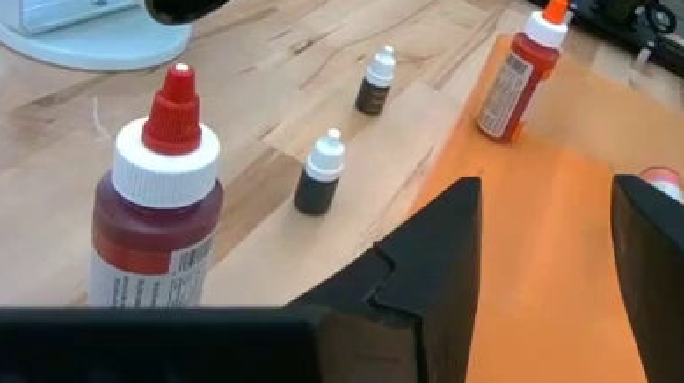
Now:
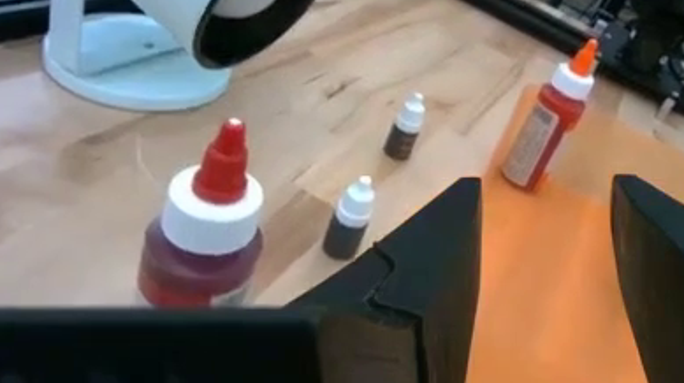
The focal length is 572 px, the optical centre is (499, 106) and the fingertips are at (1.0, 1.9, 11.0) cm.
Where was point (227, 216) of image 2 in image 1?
[181, 168]
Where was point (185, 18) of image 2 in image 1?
out of view
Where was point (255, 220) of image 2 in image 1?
[213, 171]
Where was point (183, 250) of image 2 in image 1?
[136, 204]
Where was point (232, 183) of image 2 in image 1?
[185, 133]
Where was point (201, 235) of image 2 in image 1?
[155, 188]
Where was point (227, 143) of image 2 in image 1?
[175, 89]
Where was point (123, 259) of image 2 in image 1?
[80, 221]
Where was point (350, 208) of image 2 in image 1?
[319, 162]
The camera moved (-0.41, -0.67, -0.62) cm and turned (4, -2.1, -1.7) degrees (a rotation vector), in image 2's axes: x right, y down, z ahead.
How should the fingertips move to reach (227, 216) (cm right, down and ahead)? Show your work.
In image 1: (181, 168)
Lens distortion: small
With the camera's turn undone = (181, 168) rotated by (-4, 2.1, 1.7) degrees = (203, 198)
Shift in x = 203 - 227 = -24 px
Pixels from centre = 203 - 499 = -296 px
Depth = (focal length · move right - pixels from centre · move ahead) / shift = (572 · (-0.41) - (-296) · (-0.62)) / (-24) = (-234.52 - 183.52) / (-24) = -418.04 / (-24) = 17.4 cm
Right of the camera = (x - centre x) · depth / focal length = (227 - 499) · 17.4 / 572 = -8.3 cm
Down from the camera = (y - centre y) · depth / focal length = (216 - 106) · 17.4 / 572 = 3.3 cm
From the fingertips = (right, down, depth) - fingertips = (-8.3, 3.3, 17.4) - (1.0, 1.9, 11.0) = (-9.3, 1.4, 6.4) cm
Between the fingers? no
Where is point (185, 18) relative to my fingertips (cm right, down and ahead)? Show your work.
In image 1: out of view, so can't triangulate
Depth ≈ 28.3 cm
Right of the camera ≈ -15.7 cm
Down from the camera ≈ -4.4 cm
From the fingertips = (right, down, depth) - fingertips = (-15.7, -4.4, 28.3) - (1.0, 1.9, 11.0) = (-16.7, -6.3, 17.3) cm
Between the fingers? no
